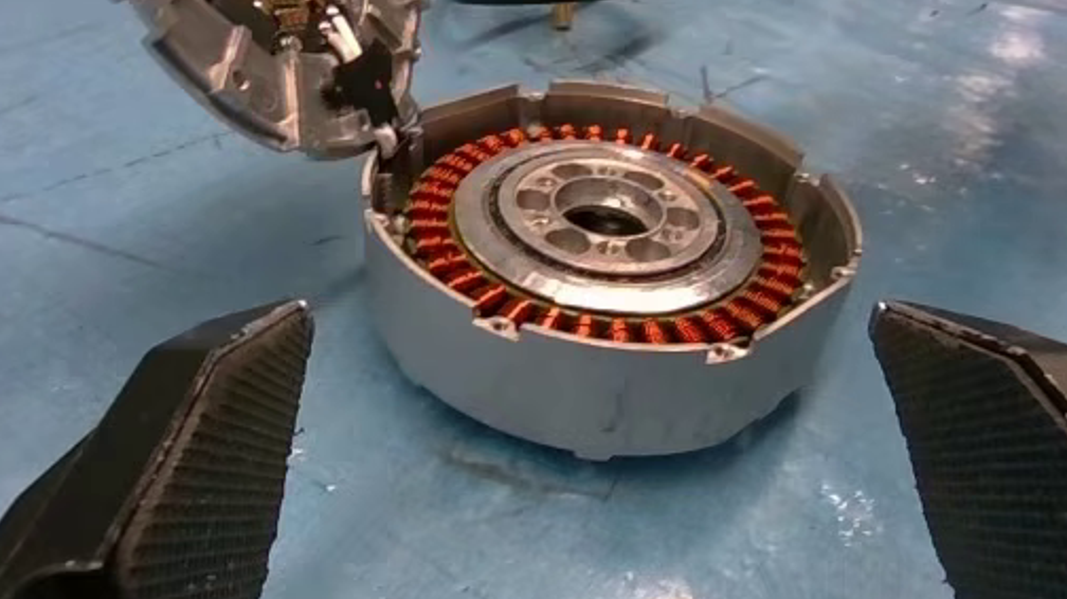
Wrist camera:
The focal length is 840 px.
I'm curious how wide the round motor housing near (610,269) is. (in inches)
The round motor housing near (610,269): about 3in.

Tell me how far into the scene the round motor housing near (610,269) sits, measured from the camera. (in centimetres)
I'd say 14cm.

